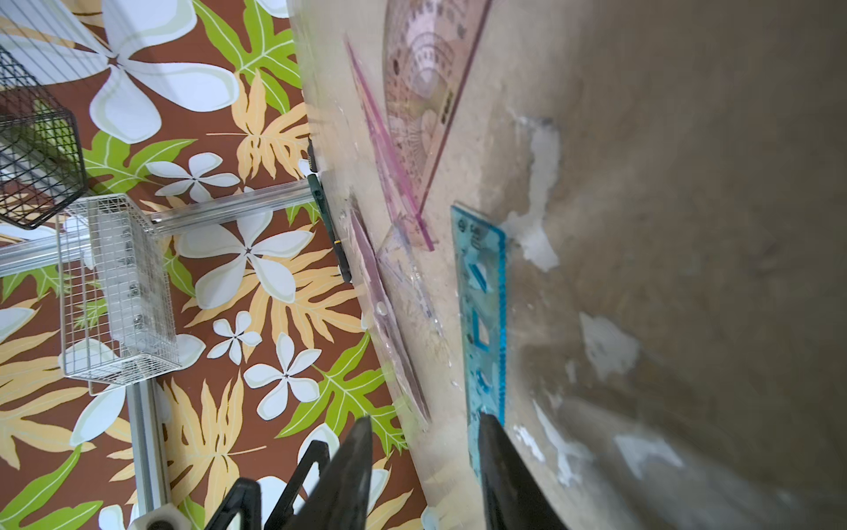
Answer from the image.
In image coordinates, the gripper lies on the following side of the teal ruler at column 477, row 238: left.
the on-screen vertical direction for getting the protractor at column 430, row 28 to the teal ruler at column 477, row 238 is down
